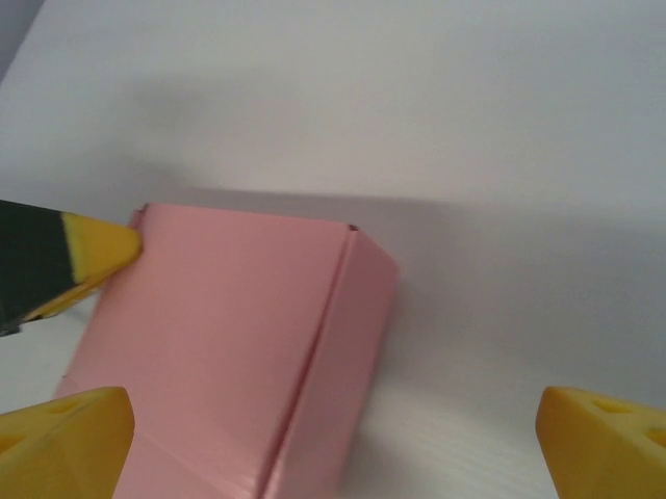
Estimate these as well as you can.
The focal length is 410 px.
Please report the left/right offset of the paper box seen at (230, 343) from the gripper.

42 millimetres left

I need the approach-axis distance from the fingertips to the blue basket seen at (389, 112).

not in this picture

